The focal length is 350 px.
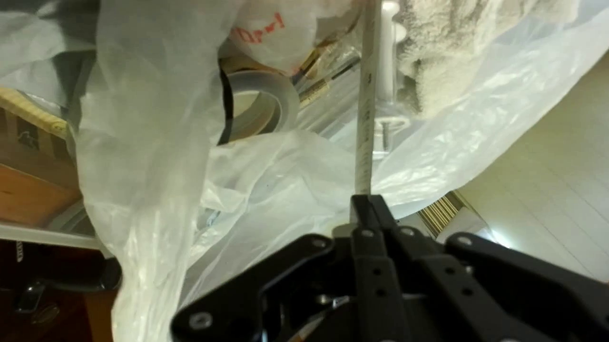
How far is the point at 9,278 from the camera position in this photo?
37.2 cm

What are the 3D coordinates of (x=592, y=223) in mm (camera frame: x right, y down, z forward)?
(939, 167, 1149)

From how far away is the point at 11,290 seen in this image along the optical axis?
0.366 metres

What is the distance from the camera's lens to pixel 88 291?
34.1 cm

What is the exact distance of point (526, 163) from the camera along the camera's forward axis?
1.294m

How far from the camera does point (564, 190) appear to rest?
1221 millimetres

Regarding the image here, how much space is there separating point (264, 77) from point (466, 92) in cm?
13.2

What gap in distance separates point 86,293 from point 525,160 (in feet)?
4.627

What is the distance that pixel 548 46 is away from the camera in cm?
20.3

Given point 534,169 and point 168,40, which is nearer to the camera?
point 168,40

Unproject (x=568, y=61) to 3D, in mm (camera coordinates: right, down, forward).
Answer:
(153, -65, 204)

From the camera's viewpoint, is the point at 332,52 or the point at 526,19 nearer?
the point at 526,19

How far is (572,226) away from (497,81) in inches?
49.41

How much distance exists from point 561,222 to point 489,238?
23.1cm

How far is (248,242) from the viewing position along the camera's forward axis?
231 millimetres

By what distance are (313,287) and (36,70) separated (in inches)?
6.10

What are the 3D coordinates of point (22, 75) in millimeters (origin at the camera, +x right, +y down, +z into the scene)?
(-128, -44, 157)

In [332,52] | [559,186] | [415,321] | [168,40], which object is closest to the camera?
[415,321]

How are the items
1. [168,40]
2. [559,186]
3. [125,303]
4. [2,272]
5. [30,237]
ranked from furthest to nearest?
[559,186] → [2,272] → [30,237] → [125,303] → [168,40]

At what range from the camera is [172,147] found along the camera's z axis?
12.5 cm

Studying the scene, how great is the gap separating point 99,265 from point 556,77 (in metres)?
0.407

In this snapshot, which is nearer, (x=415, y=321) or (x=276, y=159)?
(x=415, y=321)

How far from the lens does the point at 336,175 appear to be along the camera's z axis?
0.833 ft
